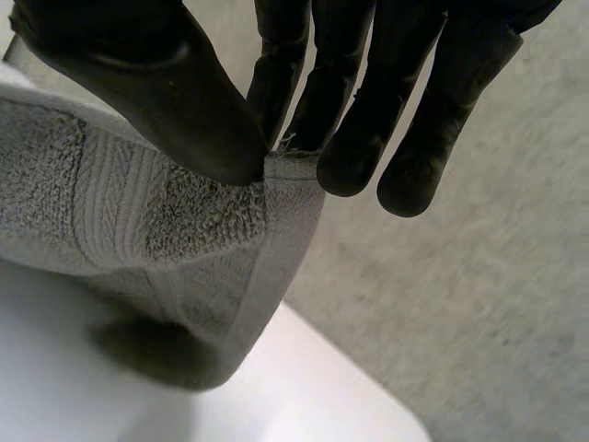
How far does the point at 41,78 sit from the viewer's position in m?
0.838

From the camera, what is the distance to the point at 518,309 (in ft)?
1.984

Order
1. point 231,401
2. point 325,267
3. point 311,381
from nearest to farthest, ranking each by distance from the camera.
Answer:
point 231,401 < point 311,381 < point 325,267

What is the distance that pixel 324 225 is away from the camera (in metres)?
0.686

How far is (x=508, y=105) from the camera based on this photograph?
588 mm

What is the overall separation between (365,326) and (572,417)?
1.172 ft

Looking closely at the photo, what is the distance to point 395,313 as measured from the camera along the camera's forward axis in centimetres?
65.9

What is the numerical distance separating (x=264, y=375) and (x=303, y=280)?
0.770ft

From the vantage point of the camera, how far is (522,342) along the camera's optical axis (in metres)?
0.606

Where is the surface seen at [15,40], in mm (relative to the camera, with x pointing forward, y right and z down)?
(841, -646, -414)

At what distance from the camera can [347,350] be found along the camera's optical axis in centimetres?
68.4

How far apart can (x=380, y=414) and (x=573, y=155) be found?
519 millimetres

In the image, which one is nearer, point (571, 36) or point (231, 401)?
point (231, 401)

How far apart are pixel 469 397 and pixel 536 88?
0.532m

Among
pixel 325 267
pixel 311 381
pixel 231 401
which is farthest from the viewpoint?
pixel 325 267

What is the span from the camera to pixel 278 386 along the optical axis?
496 mm

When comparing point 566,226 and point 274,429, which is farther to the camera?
point 566,226

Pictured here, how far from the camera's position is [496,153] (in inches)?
23.55

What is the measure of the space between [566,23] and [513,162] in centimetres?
22.2

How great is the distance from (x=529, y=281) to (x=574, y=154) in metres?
0.215

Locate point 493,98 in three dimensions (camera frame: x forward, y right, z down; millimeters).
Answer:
(593, 334, -198)

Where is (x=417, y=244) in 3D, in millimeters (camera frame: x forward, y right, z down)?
(642, 224, 47)

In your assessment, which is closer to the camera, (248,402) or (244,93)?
(248,402)
